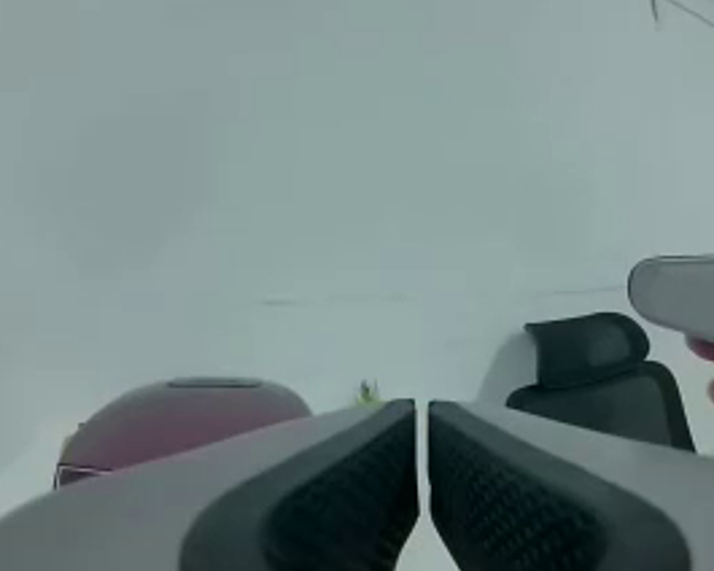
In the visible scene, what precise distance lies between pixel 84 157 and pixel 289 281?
19.33 inches

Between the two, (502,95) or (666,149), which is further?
(666,149)

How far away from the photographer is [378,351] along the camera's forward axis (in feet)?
2.943

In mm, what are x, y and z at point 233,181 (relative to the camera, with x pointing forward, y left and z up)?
(808, 257, 205)

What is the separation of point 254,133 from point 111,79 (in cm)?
33.1

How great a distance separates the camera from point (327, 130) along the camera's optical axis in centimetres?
83.7

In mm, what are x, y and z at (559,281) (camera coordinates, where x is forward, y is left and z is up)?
(993, -528, -3)

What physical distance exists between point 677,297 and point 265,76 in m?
0.878

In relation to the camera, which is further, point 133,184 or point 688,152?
point 688,152

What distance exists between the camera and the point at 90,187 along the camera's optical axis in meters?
0.747

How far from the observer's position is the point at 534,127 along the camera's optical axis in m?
0.947

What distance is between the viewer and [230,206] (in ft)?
2.659

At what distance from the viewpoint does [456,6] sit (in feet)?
2.862

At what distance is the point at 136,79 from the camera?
2.437ft

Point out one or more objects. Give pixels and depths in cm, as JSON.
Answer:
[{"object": "plain white wall", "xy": [233, 106], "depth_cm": 79.2}]

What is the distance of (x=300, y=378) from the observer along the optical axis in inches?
34.06

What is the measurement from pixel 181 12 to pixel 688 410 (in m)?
1.875

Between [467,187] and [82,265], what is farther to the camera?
[467,187]
